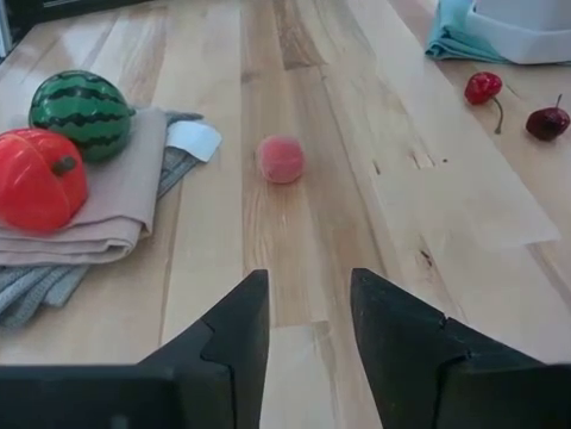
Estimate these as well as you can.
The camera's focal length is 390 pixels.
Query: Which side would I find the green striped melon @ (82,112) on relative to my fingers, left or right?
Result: To bring the tool in line with the green striped melon @ (82,112), nudge it left.
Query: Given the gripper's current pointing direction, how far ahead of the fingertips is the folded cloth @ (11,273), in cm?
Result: Projected onto the approach axis, the distance from the fingertips to the folded cloth @ (11,273) comes to 10.0 centimeters.
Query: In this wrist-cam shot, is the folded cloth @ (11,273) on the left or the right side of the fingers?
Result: Compared with the jaws, the folded cloth @ (11,273) is off to the left.
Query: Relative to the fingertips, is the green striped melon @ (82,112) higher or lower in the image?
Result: The green striped melon @ (82,112) is higher in the image.
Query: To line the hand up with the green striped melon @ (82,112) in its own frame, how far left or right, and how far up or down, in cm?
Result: In the end effector's frame, pointing the fingers straight at the green striped melon @ (82,112) calls for a shift of 12.9 centimeters left and 3.3 centimeters up.
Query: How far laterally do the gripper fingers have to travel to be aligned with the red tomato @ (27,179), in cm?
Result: I need to move sideways to line up with the red tomato @ (27,179), and the move is 14.1 centimeters left.
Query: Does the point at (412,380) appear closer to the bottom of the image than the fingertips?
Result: Yes.
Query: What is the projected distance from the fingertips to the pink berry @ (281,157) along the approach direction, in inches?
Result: Ignoring sideways offset, the pink berry @ (281,157) is ahead of the fingertips along the tool axis by 6.0 inches.
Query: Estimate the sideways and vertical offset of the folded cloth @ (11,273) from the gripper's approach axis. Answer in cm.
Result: In the gripper's frame, pointing the fingers straight at the folded cloth @ (11,273) calls for a shift of 16.3 centimeters left and 5.2 centimeters down.
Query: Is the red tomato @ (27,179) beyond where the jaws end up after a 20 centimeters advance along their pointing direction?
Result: No.
